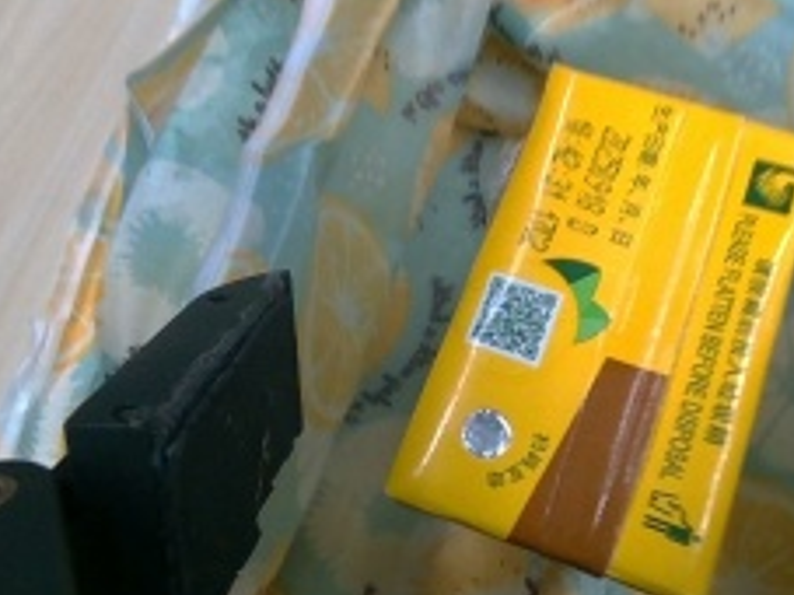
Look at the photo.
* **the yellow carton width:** 3.9 cm.
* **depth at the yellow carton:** 9.3 cm.
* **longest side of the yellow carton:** 6.3 cm.
